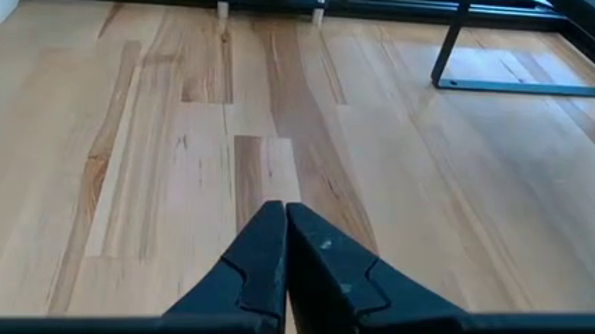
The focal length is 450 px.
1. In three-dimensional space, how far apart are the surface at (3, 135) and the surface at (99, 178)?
0.085m.
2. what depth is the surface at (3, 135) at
0.301m.
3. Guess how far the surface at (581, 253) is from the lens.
0.317m.
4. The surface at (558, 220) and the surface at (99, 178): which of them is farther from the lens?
The surface at (558, 220).
